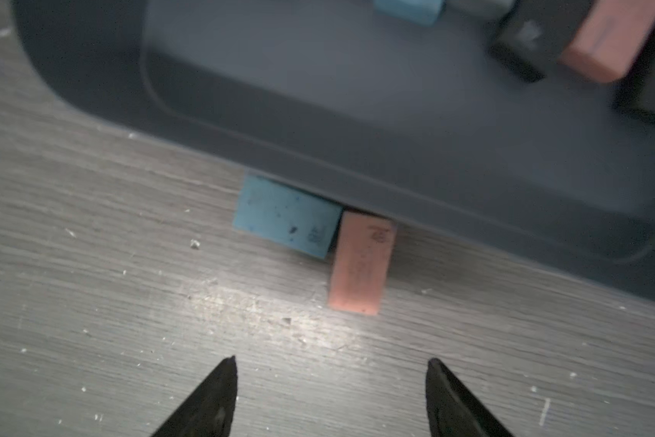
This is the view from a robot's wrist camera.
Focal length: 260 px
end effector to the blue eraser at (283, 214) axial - 40 millimeters
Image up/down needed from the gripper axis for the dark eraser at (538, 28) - Up
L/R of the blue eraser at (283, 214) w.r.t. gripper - Left
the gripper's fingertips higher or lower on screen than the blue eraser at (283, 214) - Lower
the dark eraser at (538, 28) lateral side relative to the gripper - Right
